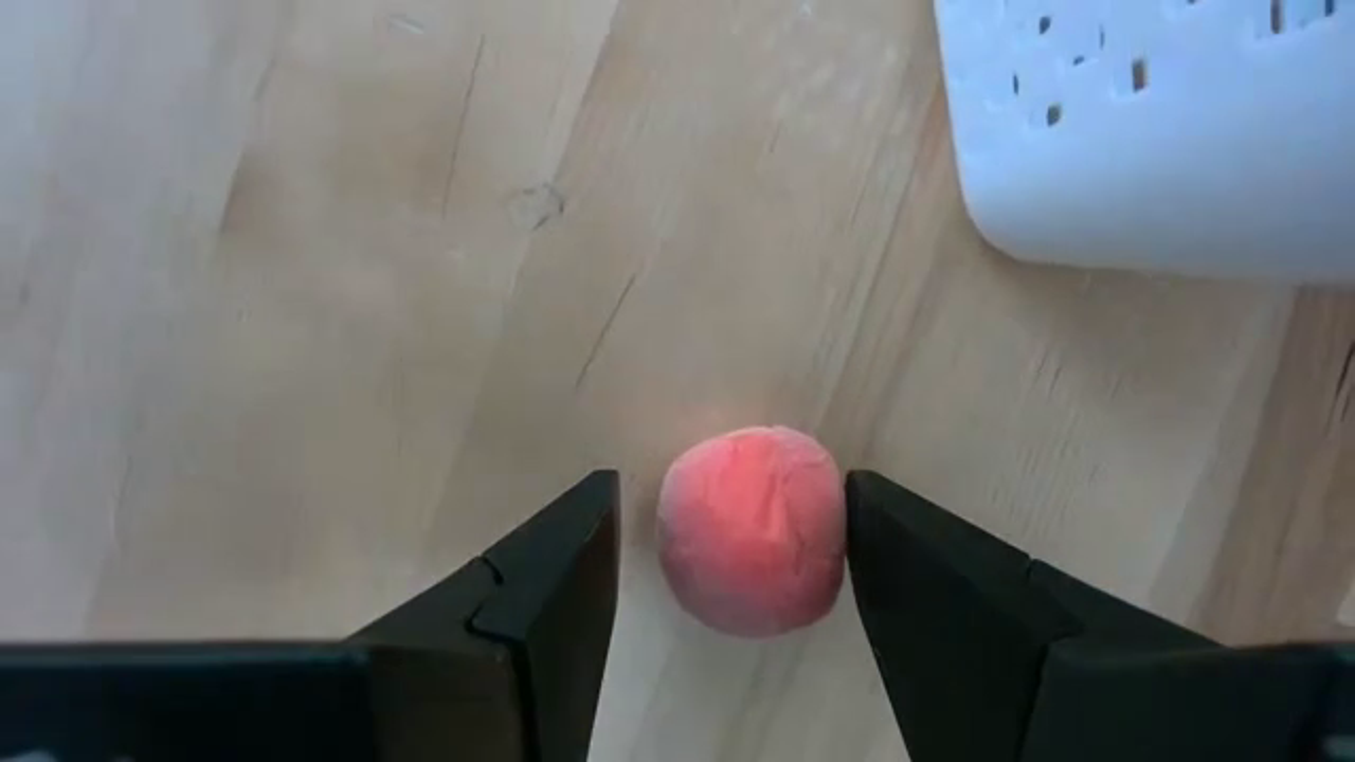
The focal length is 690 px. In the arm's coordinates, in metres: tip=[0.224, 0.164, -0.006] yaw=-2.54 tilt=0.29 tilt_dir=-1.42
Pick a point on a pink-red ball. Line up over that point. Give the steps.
Pink-red ball: pixel (752, 532)
Going straight down, the gripper lands at: (745, 506)
Offset right in the picture ≈ -0.001 m
Offset up in the picture ≈ -0.001 m
Picture right, in the arm's axes = (cos(yaw), sin(yaw)) = (cos(-2.54), sin(-2.54)) = (-0.824, -0.566)
Picture up, in the arm's axes = (-sin(yaw), cos(yaw)) = (0.566, -0.824)
Move = offset right × picture right + offset up × picture up = -0.001 × (-0.824, -0.566) + (-0.001) × (0.566, -0.824) = (0.000, 0.001) m
Target = tip + move = (0.224, 0.164) + (0.000, 0.001) = (0.224, 0.165) m
Distance to move = √(0.000² + 0.001²) = 0.001 m
Lined up before moving (within 0.02 m)? 0.001 < 0.02, so yes
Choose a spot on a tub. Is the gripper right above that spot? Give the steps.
Tub: pixel (1144, 149)
Going straight down, the gripper lands at: (745, 506)
Offset right in the picture ≈ 0.034 m
Offset up in the picture ≈ 0.047 m
Picture right, in the arm's axes = (cos(yaw), sin(yaw)) = (cos(-2.54), sin(-2.54)) = (-0.824, -0.566)
Picture up, in the arm's axes = (-sin(yaw), cos(yaw)) = (0.566, -0.824)
Move = offset right × picture right + offset up × picture up = 0.034 × (-0.824, -0.566) + 0.047 × (0.566, -0.824) = (-0.001, -0.058) m
Target = tip + move = (0.224, 0.164) + (-0.001, -0.058) = (0.223, 0.106) m
Distance to move = √((-0.001)² + (-0.058)²) = 0.058 m
Lined up (within 0.02 m)? 0.058 ≥ 0.02, so no
